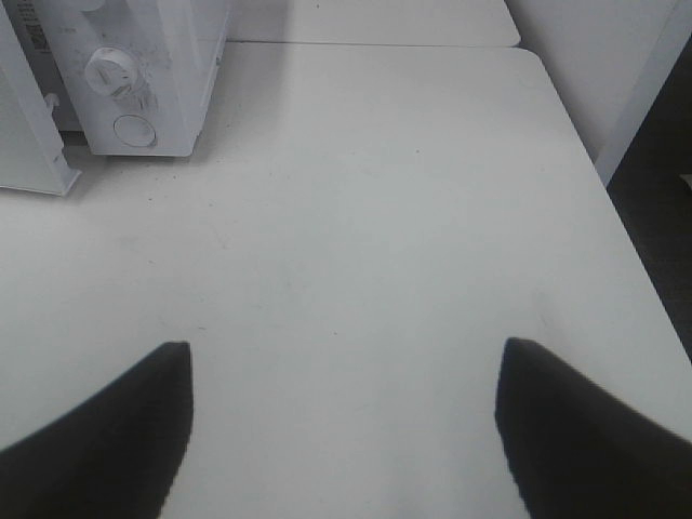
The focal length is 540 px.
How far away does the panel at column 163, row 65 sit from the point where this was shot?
44.3 centimetres.
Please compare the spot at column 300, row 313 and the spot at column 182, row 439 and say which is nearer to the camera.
The spot at column 182, row 439.
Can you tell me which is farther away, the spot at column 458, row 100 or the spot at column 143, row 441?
The spot at column 458, row 100.
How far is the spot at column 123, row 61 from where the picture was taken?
42.9 centimetres.
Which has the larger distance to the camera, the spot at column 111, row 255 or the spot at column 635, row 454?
The spot at column 111, row 255.
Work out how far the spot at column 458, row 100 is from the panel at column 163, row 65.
32.9 centimetres.
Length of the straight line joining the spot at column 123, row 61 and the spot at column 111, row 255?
15.7 centimetres.
